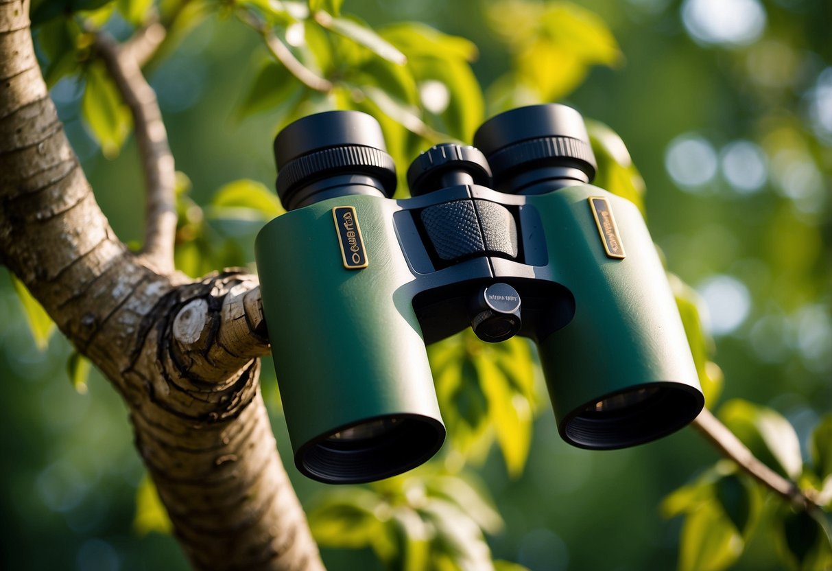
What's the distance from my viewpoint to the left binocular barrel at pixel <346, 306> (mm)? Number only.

345

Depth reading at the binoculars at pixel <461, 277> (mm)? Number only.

372

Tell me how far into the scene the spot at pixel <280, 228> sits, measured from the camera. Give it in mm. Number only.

362

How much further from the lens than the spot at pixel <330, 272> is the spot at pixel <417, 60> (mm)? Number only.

157

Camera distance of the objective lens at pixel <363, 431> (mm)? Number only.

373

